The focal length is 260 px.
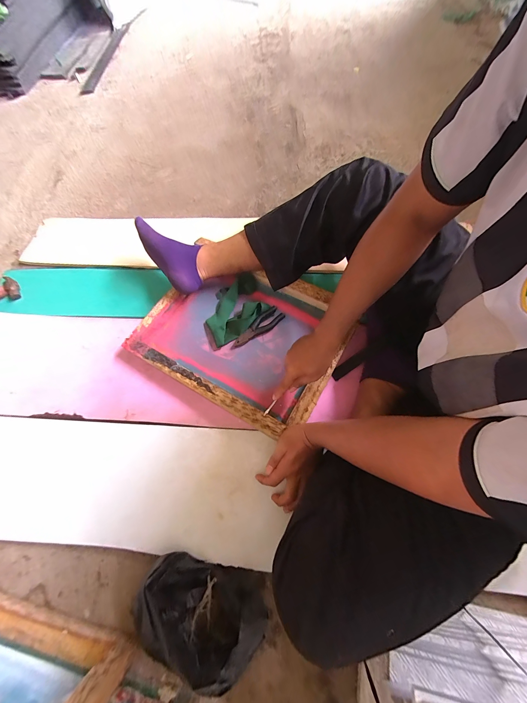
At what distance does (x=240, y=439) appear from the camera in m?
0.56

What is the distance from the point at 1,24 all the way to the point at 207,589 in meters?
2.04

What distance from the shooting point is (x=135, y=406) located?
23.50 inches

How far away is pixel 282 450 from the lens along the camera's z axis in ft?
1.61

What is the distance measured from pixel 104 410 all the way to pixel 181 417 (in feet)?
0.60

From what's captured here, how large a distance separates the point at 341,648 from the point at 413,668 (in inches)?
4.40

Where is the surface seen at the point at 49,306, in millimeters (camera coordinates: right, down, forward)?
(-577, -121, 704)

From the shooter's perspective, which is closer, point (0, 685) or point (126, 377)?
point (0, 685)

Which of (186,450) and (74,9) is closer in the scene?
(186,450)

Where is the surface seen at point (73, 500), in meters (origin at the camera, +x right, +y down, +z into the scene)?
(-0.387, 0.302, 0.531)

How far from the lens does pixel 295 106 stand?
3.274 ft

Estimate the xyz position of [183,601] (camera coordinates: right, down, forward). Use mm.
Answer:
(-134, 415, 434)

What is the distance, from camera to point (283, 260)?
0.59 meters

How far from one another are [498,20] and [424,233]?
1481mm

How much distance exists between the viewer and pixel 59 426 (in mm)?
585

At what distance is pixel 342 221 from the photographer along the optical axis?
1.748 feet

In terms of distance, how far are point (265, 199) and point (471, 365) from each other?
79.1 cm

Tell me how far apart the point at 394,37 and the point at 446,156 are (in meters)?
1.44

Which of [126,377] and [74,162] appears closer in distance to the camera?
[126,377]

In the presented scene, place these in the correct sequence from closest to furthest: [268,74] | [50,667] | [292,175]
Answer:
[50,667] → [292,175] → [268,74]

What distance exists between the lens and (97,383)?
62.9cm

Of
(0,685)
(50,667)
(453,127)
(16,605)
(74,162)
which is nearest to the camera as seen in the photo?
(453,127)

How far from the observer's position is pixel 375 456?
1.112 ft
